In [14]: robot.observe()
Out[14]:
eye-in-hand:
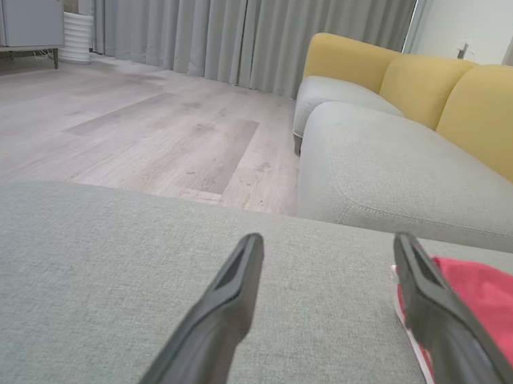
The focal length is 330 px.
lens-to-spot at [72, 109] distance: 1.86 m
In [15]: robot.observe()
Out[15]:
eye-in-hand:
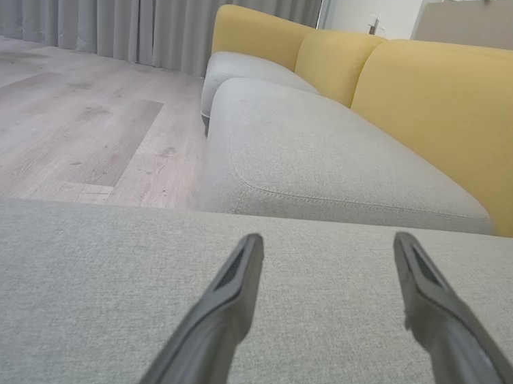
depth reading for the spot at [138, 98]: 2.18 m
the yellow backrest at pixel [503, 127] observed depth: 0.67 m
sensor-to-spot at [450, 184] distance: 0.67 m
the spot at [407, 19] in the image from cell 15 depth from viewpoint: 1.69 m
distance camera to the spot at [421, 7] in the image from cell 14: 2.91 m
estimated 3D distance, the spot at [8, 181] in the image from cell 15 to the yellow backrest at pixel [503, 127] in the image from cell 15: 1.29 m
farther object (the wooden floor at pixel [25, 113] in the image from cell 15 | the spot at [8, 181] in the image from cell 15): the wooden floor at pixel [25, 113] in the image from cell 15
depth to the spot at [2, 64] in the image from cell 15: 2.30 m
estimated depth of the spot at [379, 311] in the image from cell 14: 0.23 m
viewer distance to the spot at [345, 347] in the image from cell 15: 0.19 m
